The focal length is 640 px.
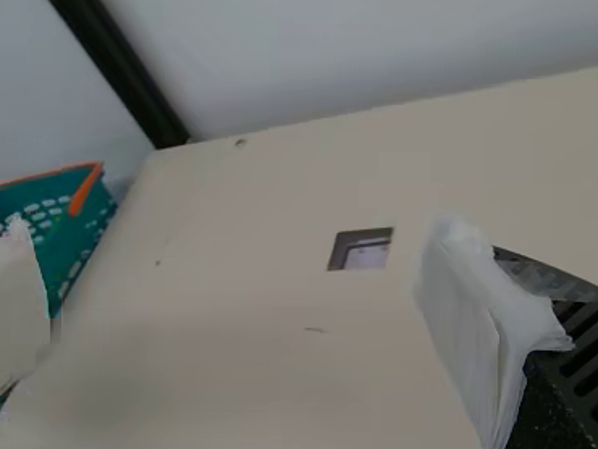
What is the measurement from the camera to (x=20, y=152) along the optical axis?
44.66 inches

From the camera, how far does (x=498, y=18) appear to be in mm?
699

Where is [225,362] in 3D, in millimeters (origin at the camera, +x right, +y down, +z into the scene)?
(-71, 133, 601)

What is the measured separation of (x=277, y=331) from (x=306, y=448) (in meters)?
0.127

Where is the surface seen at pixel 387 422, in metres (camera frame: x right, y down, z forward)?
(0.068, 0.155, 0.490)

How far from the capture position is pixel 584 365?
0.265ft

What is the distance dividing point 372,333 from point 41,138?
0.776 metres

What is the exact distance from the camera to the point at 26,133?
1.085 meters

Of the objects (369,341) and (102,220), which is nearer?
(369,341)

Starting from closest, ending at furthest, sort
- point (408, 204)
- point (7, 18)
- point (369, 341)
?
point (369, 341) < point (408, 204) < point (7, 18)

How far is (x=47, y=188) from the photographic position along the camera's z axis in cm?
97.0

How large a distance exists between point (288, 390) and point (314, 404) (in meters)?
0.031

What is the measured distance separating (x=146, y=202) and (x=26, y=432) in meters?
0.335

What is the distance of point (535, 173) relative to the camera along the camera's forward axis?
1.969 feet

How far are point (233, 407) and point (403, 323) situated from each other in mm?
168

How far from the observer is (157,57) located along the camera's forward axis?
0.871 metres

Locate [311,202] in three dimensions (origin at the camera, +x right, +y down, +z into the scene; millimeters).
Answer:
(13, -23, 708)

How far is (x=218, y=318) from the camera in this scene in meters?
0.644

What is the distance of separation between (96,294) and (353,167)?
1.135ft

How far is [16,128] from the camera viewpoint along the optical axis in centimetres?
108.5

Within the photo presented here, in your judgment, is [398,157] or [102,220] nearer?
[398,157]

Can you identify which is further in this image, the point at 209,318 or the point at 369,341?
the point at 209,318

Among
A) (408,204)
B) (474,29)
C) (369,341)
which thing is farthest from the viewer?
(474,29)
